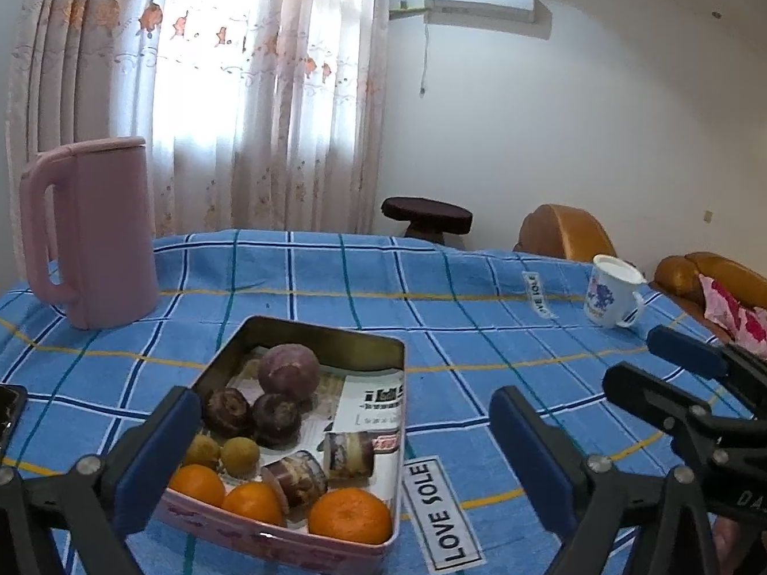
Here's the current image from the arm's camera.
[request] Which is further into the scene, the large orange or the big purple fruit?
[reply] The big purple fruit.
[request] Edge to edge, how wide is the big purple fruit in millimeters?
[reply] 51mm.
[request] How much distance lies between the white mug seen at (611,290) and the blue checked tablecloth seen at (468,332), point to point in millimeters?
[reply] 274mm.
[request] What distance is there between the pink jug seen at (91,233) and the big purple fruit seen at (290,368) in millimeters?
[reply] 268mm.
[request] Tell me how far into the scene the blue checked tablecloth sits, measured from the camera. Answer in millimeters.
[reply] 419mm.
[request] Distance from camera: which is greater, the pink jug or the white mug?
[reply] The white mug.
